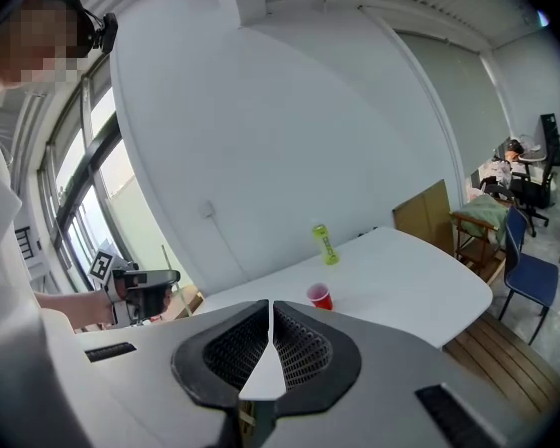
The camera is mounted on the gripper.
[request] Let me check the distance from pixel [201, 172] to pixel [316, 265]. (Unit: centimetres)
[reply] 78.3 centimetres.
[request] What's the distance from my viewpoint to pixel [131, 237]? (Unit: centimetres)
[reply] 111.7 centimetres.
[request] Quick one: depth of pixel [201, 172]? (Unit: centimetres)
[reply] 76.8 centimetres.
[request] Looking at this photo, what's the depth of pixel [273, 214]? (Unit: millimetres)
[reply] 830 millimetres.
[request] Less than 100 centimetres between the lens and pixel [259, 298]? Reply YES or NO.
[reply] YES.
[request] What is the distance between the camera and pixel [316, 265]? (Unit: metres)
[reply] 0.673 metres.
